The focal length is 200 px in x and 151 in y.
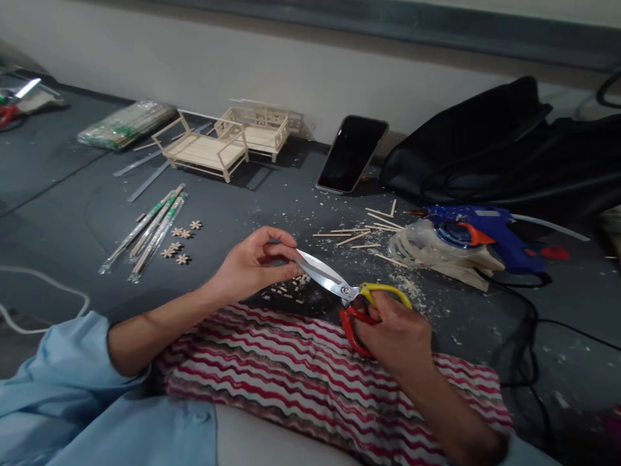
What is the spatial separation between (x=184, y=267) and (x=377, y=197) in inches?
15.72

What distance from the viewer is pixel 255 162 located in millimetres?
449

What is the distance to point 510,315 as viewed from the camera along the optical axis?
0.358m

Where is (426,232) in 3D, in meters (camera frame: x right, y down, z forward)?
(0.144, -0.002, 0.280)

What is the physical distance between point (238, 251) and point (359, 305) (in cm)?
19.1

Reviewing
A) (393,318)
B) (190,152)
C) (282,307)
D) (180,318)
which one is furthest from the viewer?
(190,152)

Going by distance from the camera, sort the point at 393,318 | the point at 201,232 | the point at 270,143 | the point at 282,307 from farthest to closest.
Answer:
the point at 270,143
the point at 201,232
the point at 282,307
the point at 393,318

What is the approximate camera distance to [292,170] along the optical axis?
451 mm

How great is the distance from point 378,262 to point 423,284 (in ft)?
0.264

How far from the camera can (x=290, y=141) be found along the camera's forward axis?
1.603ft

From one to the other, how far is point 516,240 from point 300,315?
0.280 metres

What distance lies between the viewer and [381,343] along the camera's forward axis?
0.792 feet

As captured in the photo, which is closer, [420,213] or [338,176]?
[420,213]

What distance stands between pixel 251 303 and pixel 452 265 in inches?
13.36

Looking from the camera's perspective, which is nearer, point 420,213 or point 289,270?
point 289,270

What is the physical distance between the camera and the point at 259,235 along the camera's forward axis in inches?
8.85

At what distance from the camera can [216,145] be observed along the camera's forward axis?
39.6 cm

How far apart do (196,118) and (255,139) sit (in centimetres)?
27.2

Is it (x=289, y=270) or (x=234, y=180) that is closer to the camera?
(x=289, y=270)

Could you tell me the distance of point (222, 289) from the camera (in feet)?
0.678

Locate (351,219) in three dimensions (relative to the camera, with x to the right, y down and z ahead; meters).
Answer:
(0.074, -0.034, 0.398)

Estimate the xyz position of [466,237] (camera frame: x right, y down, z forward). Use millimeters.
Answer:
(186, 8, 274)

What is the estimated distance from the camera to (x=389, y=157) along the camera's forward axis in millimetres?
431
